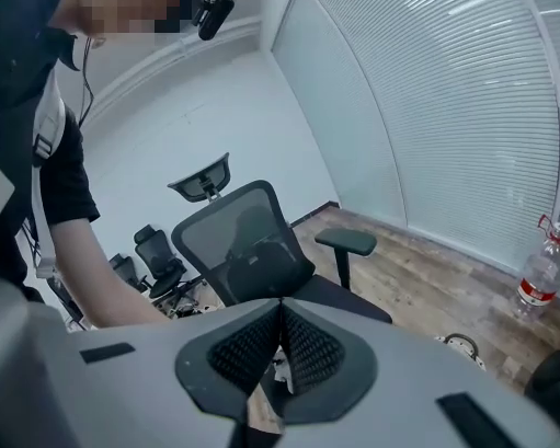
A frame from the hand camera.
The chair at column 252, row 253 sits 0.77m from the camera.
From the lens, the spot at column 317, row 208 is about 2.41m away.
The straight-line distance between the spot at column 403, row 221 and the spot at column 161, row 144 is 2.96m.
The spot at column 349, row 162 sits 1.65m from the camera.
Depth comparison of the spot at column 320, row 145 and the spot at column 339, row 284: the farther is the spot at column 320, row 145.
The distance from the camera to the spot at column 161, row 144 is 1.83m.
